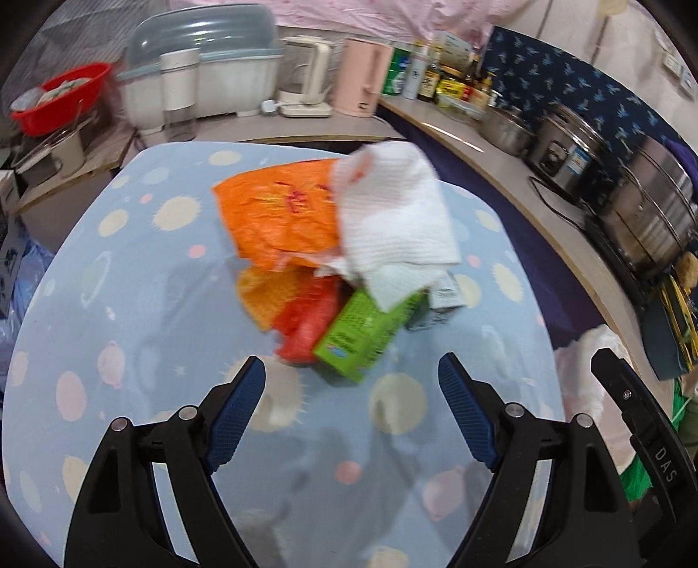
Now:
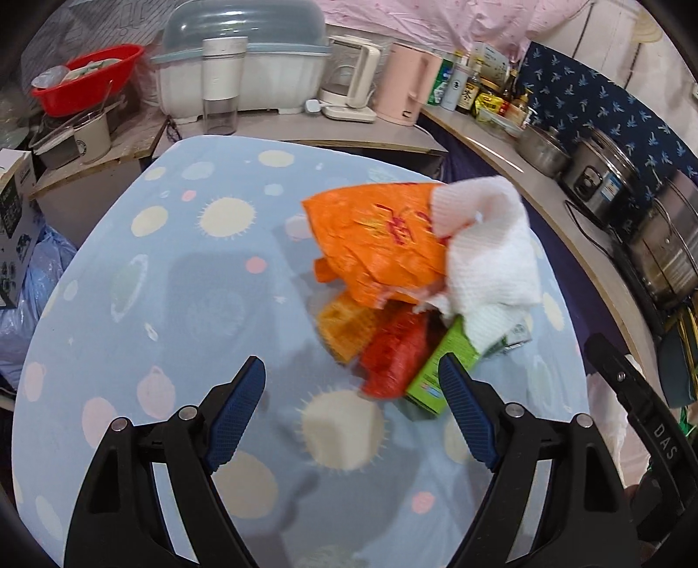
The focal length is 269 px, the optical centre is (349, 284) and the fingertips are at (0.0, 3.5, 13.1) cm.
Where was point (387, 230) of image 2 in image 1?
[284, 202]
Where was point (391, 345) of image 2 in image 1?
[298, 309]
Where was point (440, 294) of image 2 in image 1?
[340, 257]
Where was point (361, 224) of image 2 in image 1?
[259, 199]
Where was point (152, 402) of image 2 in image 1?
[108, 371]
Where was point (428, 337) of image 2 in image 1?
[339, 301]
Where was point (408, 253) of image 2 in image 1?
[304, 220]
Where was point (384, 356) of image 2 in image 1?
[291, 319]
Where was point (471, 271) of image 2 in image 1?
[363, 230]
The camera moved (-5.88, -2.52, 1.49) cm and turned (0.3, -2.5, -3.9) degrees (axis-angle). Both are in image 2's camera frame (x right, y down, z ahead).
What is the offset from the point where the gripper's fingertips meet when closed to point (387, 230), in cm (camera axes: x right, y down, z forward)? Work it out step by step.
Same point in image 1: (284, 202)
Lens distortion: small
With the camera's turn undone = (284, 202) rotated by (-0.3, 2.5, 3.9) degrees = (302, 200)
Disparity in x = 302 - 387 = -85 px
Pixels from centre = 302 - 349 = -47 px
Depth = (focal length * move right - pixels from centre * move ahead) / disparity = (269 * (-5.88) - (-47) * 1.49) / (-85) = (-1581.72 - (-70.03)) / (-85) = -1511.69 / (-85) = 17.8 cm
Right of the camera = (x - centre x) * depth / focal length = (387 - 349) * 17.8 / 269 = 2.5 cm
Down from the camera = (y - centre y) * depth / focal length = (230 - 284) * 17.8 / 269 = -3.6 cm
From the fingertips = (right, down, depth) - fingertips = (2.5, -3.6, 17.8) - (0.0, 3.5, 13.1) = (2.5, -7.1, 4.7) cm
Between the fingers? no
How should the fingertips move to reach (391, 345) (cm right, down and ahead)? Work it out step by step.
Same point in image 1: (298, 309)
Lens distortion: small
With the camera's turn undone = (298, 309) rotated by (-0.3, 2.5, 3.9) degrees = (308, 307)
Disparity in x = 308 - 391 = -83 px
Pixels from centre = 308 - 349 = -41 px
Depth = (focal length * move right - pixels from centre * move ahead) / disparity = (269 * (-5.88) - (-41) * 1.49) / (-83) = (-1581.72 - (-61.09)) / (-83) = -1520.63 / (-83) = 18.3 cm
Right of the camera ≈ 2.9 cm
Down from the camera ≈ 4.3 cm
From the fingertips = (right, down, depth) - fingertips = (2.9, 4.3, 18.3) - (0.0, 3.5, 13.1) = (2.9, 0.8, 5.2) cm
Between the fingers? no
